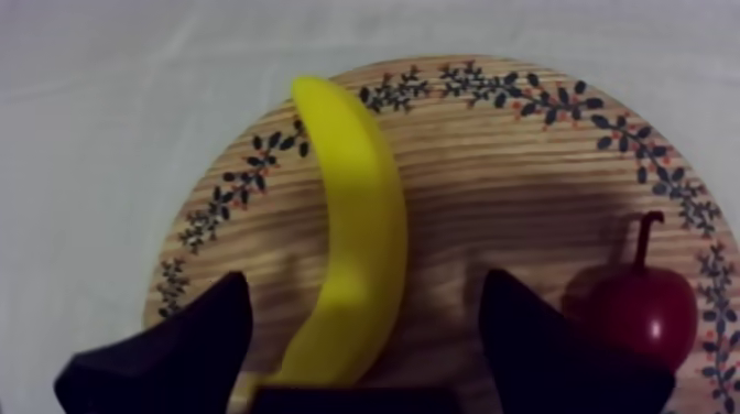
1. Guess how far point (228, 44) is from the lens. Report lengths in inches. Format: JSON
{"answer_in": 9.7}
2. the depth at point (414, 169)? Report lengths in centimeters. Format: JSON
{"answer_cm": 19.3}
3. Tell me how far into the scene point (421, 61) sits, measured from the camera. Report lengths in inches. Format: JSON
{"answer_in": 7.7}
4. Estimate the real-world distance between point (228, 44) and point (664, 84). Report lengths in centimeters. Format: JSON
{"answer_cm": 25.6}
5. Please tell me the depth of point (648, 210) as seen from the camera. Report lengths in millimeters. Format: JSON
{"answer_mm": 161}
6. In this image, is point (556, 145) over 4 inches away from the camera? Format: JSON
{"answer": true}
